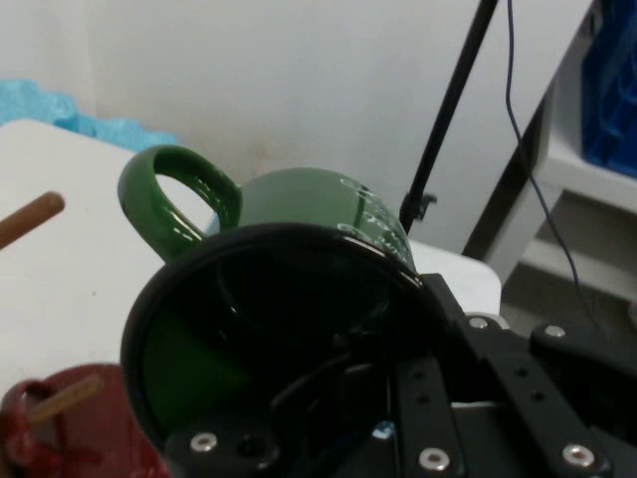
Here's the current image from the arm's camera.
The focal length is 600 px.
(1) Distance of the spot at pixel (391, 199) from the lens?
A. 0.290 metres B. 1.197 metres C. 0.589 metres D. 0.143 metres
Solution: B
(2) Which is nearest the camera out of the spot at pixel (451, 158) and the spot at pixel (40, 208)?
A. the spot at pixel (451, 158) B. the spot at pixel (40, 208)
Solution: B
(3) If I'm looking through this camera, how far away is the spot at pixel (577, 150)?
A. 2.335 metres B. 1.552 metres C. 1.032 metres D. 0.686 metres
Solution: C
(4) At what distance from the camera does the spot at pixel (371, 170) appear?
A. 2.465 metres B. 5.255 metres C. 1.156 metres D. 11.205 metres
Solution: C
